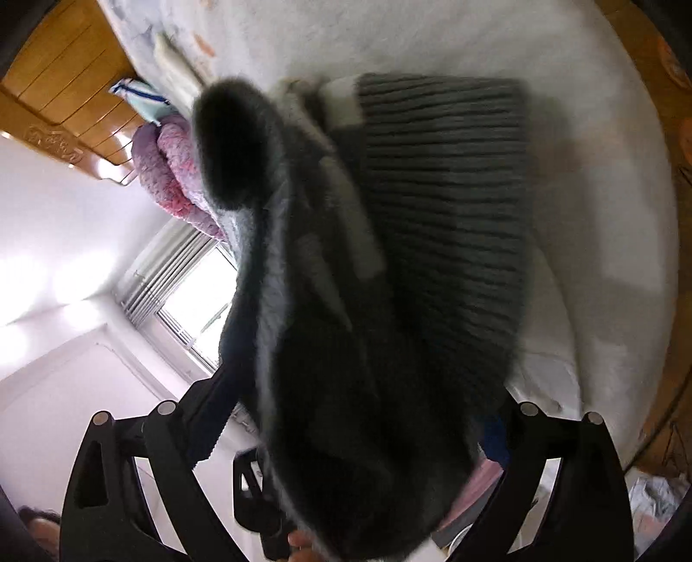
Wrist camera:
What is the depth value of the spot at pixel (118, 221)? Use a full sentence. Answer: From the lens, the spot at pixel (118, 221) is about 1781 mm away.
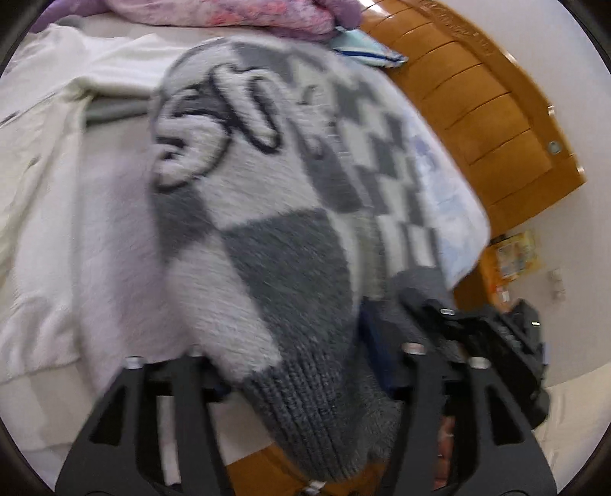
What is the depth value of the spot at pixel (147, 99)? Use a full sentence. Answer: From the lens, the spot at pixel (147, 99) is about 170 mm away.
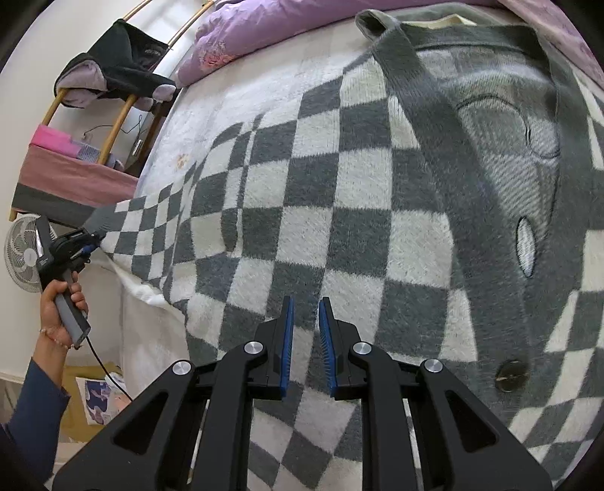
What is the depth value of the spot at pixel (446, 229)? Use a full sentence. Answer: From the lens, the spot at pixel (446, 229) is about 130 mm away.
